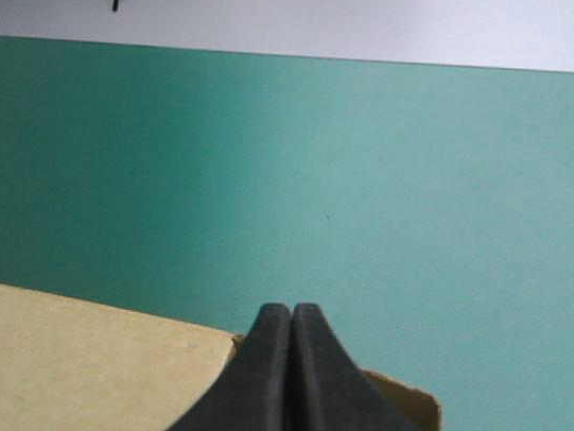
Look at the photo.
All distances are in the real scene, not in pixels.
Question: Distance from point [383, 204] to point [232, 130]?
Answer: 7.4 inches

Question: At what distance from the camera does point [459, 192] appear?
Answer: 20.6 inches

Question: How far from the camera would you say point [63, 122] is?
Answer: 23.7 inches

